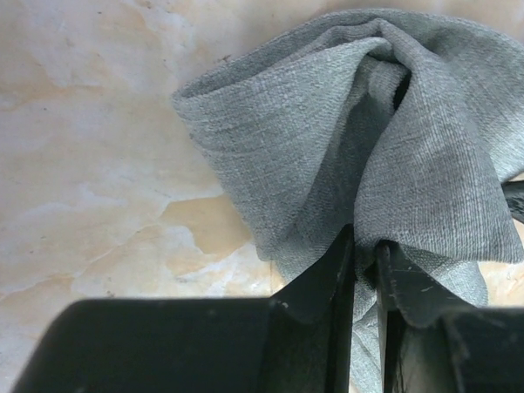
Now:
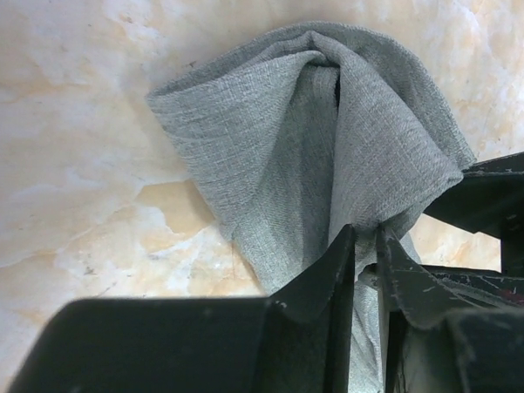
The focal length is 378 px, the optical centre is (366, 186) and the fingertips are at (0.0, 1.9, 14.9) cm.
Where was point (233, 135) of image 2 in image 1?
[271, 148]
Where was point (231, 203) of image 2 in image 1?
[268, 227]
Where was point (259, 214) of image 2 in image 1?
[302, 237]
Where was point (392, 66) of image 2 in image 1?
[482, 66]
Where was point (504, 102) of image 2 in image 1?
out of view
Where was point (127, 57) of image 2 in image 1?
[147, 51]
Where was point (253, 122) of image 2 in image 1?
[296, 132]
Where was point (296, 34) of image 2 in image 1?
[362, 21]
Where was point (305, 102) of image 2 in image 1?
[362, 101]
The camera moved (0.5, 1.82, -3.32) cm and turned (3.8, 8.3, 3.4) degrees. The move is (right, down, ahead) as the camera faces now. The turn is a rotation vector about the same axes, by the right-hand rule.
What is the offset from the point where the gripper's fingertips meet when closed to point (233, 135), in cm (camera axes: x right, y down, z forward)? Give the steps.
In image 1: (271, 148)
Lens distortion: small
Corrected for the turn = (271, 148) rotated by (-3.8, -8.3, -3.4) degrees = (209, 180)
Parallax in y = 180 - 135 = 45 px
Pixels from centre = 180 - 186 = -6 px
Depth = (focal length * move down - pixels from centre * move ahead) / parallax = (378 * 1.82 - (-6) * (-3.32)) / 45 = (687.96 - 19.92) / 45 = 668.04 / 45 = 14.8 cm
Right of the camera = (x - centre x) * depth / focal length = (233 - 366) * 14.8 / 378 = -5.2 cm
Down from the camera = (y - centre y) * depth / focal length = (135 - 186) * 14.8 / 378 = -2.0 cm
From the fingertips = (right, down, depth) - fingertips = (-5.2, -2.0, 14.8) - (0.0, 1.9, 14.9) = (-5.2, -3.9, -0.1) cm
Between the fingers? no
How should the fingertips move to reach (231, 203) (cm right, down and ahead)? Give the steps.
In image 1: (268, 227)
Lens distortion: small
Corrected for the turn = (268, 227) rotated by (-3.8, -8.3, -3.4) degrees = (209, 263)
Parallax in y = 263 - 203 = 60 px
Pixels from centre = 263 - 186 = 77 px
Depth = (focal length * move down - pixels from centre * move ahead) / parallax = (378 * 1.82 - 77 * (-3.32)) / 60 = (687.96 - (-255.64)) / 60 = 943.6 / 60 = 15.7 cm
Right of the camera = (x - centre x) * depth / focal length = (231 - 366) * 15.7 / 378 = -5.6 cm
Down from the camera = (y - centre y) * depth / focal length = (203 - 186) * 15.7 / 378 = 0.7 cm
From the fingertips = (right, down, depth) - fingertips = (-5.6, 0.7, 15.7) - (0.0, 1.9, 14.9) = (-5.6, -1.2, 0.8) cm
Between the fingers? no
